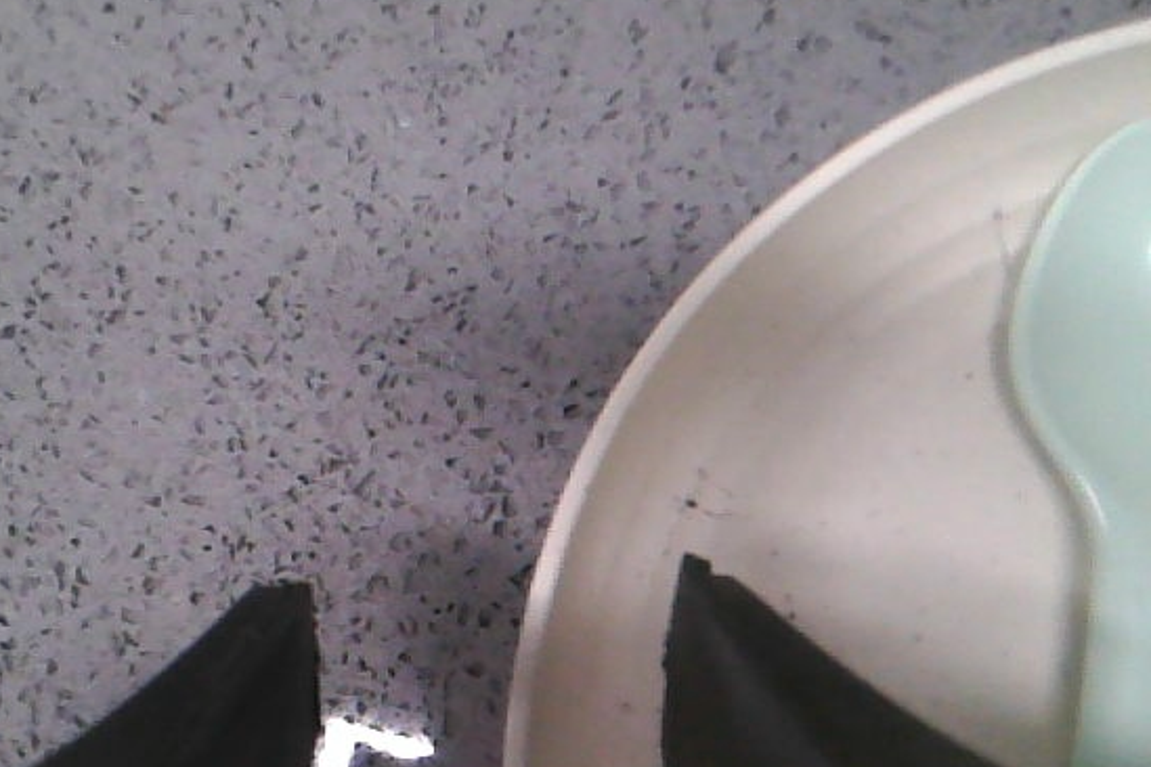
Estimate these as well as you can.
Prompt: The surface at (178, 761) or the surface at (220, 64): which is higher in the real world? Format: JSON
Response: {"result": "surface at (178, 761)"}

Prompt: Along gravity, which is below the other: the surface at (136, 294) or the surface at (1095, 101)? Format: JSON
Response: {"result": "surface at (136, 294)"}

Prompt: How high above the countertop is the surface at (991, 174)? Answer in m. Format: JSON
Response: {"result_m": 0.016}

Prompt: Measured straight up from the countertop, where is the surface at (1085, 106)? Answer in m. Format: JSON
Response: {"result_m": 0.021}

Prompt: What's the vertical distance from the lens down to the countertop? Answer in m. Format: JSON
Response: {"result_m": 0.160}

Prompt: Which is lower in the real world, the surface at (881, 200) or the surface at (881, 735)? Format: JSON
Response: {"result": "surface at (881, 200)"}

